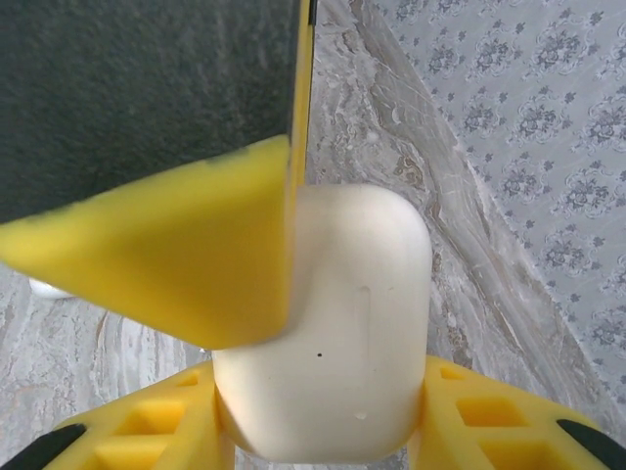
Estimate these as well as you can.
1. how about pixel (195, 407), is it farther than 5 cm from the camera
A) Yes
B) No
A
2. What's the depth of pixel (244, 313) in this frame?
A) 46 cm
B) 23 cm
C) 6 cm
D) 12 cm
C
3. please estimate depth for pixel (312, 215)
A) 4 cm
B) 7 cm
B
4. depth from camera for pixel (343, 312)
A) 11 cm
B) 7 cm
C) 19 cm
D) 31 cm
B
5. Farther one, pixel (600, 391) or pixel (335, 213)?
A) pixel (335, 213)
B) pixel (600, 391)
B
6. What's the z-distance of pixel (371, 228) from the camera?
A) 7 cm
B) 13 cm
A
7. Length of the straight line joining pixel (244, 313) and pixel (195, 407)?
2 cm
